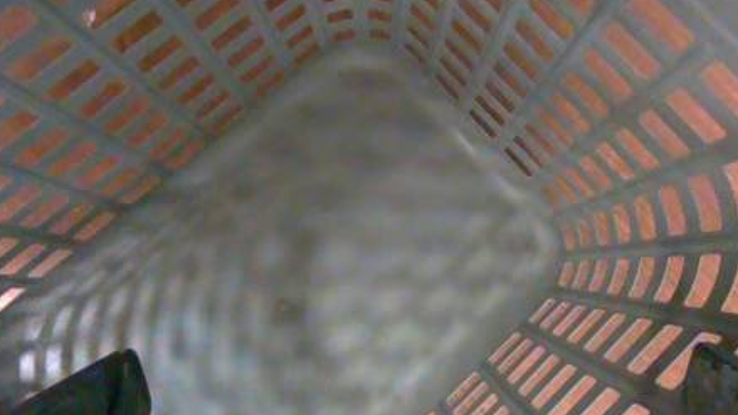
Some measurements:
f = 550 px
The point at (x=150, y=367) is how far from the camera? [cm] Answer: Close to 38.3 centimeters.
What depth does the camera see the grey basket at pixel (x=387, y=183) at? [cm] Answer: 39.0 centimeters.
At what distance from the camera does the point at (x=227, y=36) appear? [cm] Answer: Its depth is about 31.2 centimeters.
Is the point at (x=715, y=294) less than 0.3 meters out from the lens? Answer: Yep.
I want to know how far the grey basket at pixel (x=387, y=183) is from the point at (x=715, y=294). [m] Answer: It comes to 0.233 meters.
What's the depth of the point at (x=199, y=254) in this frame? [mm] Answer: Somewhere near 391 millimeters.
